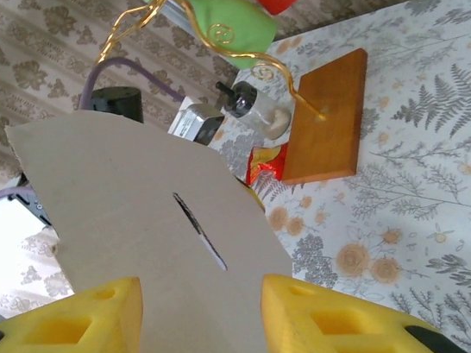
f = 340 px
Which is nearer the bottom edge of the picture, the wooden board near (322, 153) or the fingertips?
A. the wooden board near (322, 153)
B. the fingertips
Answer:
B
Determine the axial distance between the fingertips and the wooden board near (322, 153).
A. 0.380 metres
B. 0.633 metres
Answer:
A
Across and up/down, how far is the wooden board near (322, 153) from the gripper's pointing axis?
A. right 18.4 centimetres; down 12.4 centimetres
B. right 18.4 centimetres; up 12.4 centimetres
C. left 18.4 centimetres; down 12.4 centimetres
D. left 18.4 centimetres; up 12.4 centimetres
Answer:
A
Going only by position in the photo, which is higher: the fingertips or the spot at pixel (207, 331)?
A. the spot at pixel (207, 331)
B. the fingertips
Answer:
B
